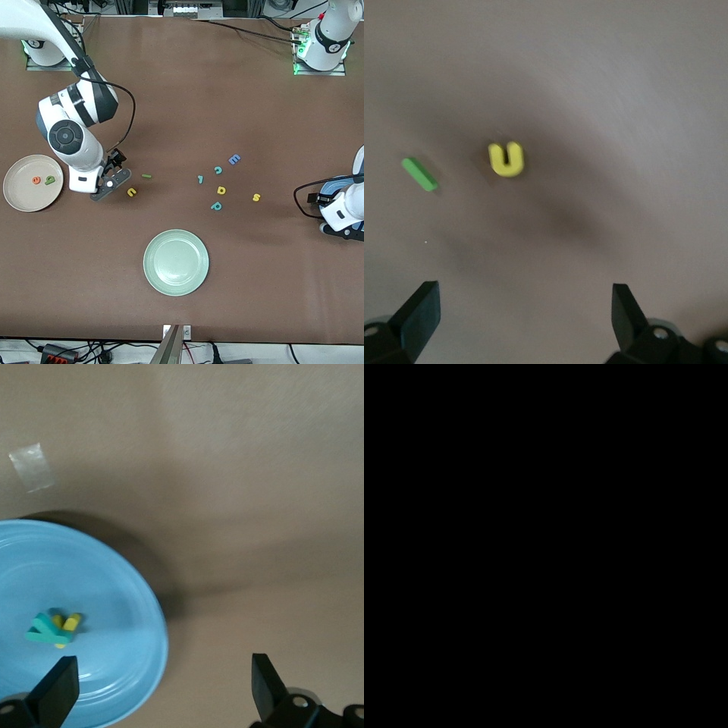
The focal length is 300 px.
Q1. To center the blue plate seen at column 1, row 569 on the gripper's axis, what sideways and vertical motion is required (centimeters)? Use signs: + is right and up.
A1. [-13.5, 4.1]

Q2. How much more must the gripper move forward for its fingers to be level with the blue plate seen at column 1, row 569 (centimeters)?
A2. 6.9

